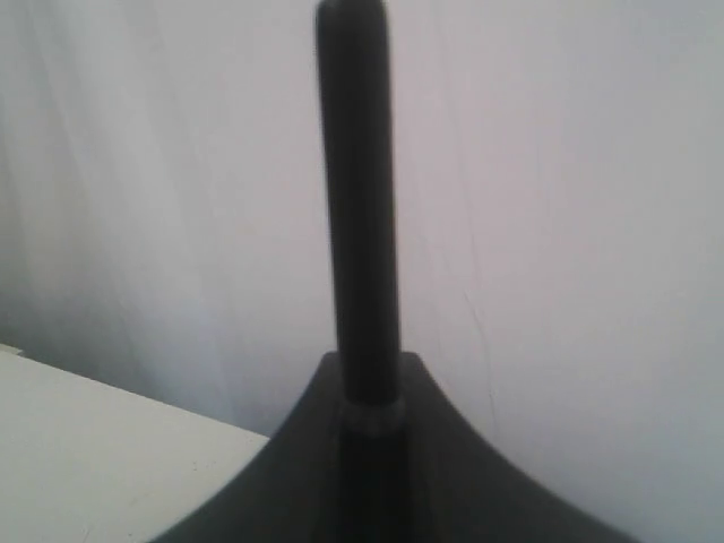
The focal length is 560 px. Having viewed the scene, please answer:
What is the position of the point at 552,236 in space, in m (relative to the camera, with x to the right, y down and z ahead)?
(0.137, -0.007, 0.400)

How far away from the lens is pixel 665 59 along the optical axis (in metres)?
0.325

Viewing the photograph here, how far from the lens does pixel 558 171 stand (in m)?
0.382

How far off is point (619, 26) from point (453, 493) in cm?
34.0

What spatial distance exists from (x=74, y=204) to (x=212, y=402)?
0.340 meters

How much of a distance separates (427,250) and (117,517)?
1.083 feet

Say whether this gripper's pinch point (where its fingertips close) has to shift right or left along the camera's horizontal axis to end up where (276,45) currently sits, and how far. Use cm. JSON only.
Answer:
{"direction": "left", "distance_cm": 7.5}

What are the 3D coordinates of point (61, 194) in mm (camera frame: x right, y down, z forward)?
(-427, -76, 803)

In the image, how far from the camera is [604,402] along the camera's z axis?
0.418 m

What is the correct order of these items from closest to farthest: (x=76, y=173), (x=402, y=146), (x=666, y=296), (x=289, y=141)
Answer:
(x=666, y=296), (x=402, y=146), (x=289, y=141), (x=76, y=173)

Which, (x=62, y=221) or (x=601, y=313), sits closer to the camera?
(x=601, y=313)

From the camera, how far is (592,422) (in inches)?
16.90

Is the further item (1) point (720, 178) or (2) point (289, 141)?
(2) point (289, 141)

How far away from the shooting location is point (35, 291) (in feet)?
3.184

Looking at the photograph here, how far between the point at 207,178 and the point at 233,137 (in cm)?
6.8

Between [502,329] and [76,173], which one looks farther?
[76,173]

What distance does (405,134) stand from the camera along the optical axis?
441 mm

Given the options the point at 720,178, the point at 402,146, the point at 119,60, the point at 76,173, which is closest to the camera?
the point at 720,178

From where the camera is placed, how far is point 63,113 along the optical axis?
0.733 metres

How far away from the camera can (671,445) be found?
1.309ft

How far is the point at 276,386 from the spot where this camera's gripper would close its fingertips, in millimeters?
557

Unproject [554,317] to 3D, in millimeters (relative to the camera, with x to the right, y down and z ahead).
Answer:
(146, 53, 419)

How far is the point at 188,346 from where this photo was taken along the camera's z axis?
0.738 metres

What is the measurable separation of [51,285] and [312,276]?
589 millimetres

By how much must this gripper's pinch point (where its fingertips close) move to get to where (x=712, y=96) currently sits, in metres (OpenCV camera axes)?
(0.197, -0.119, 0.197)

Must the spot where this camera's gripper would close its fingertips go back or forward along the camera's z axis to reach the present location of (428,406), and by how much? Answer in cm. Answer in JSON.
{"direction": "back", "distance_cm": 2.9}
